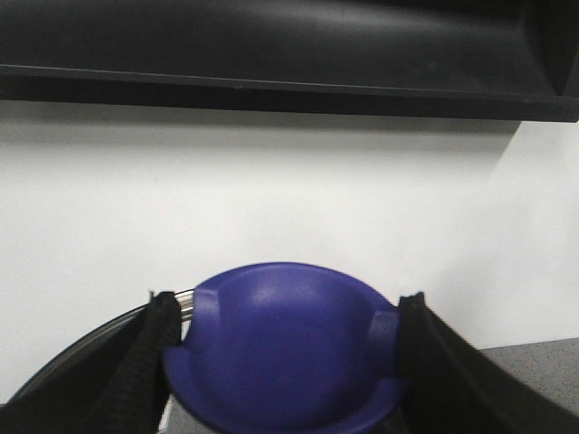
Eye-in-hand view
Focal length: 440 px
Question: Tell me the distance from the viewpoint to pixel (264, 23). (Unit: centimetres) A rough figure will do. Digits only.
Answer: 34

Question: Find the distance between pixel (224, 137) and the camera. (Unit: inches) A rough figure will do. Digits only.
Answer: 15

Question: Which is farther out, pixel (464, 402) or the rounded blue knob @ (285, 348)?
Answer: rounded blue knob @ (285, 348)

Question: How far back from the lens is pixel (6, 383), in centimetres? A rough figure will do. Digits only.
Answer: 43

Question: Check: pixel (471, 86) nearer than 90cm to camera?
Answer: yes

